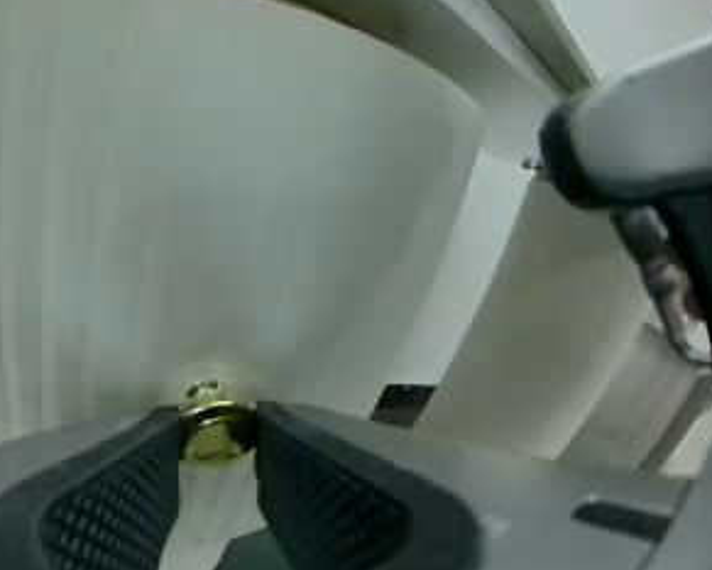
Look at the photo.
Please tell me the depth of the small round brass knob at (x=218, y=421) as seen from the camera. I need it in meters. 0.107
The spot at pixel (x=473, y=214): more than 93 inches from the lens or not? No
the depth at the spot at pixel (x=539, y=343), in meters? 0.637
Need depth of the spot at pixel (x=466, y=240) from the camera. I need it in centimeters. 97.8
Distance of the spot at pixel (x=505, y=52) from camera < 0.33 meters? Yes
